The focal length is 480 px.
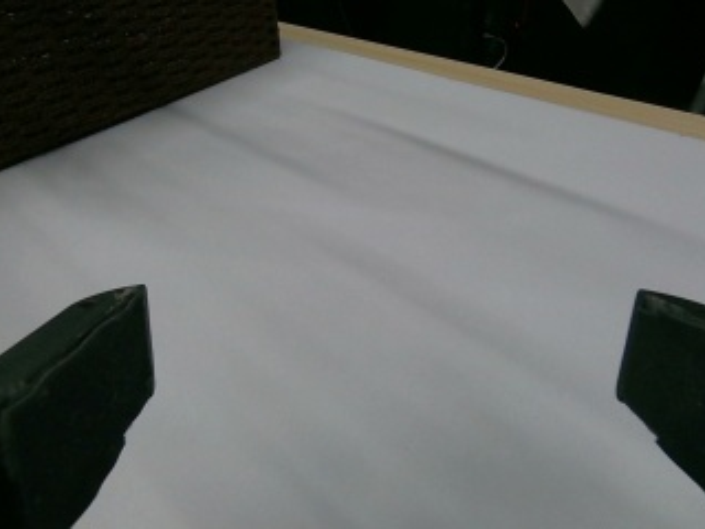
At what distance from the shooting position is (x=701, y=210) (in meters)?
0.289

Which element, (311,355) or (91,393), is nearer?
(91,393)

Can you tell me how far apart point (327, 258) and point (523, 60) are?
1.522m

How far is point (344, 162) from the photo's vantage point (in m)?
0.349

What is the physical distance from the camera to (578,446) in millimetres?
188

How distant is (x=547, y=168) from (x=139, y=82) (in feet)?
1.119

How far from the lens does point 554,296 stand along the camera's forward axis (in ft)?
0.804

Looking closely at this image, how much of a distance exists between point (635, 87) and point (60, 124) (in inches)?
57.54

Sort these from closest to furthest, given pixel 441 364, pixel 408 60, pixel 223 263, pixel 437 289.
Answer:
pixel 441 364 < pixel 437 289 < pixel 223 263 < pixel 408 60

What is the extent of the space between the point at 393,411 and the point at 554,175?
0.685 feet

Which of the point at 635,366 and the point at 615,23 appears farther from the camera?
the point at 615,23

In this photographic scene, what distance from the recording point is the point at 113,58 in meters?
0.386

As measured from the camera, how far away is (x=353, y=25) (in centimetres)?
150.7

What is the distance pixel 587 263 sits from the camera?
0.261 meters

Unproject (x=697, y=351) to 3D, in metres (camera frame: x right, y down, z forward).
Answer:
(0.053, 0.013, 0.075)

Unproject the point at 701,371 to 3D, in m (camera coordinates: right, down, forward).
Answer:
(0.053, 0.016, 0.075)

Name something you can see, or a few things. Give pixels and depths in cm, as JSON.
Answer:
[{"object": "basket wall", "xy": [36, 78], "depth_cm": 35.1}]

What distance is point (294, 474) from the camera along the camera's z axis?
0.185m
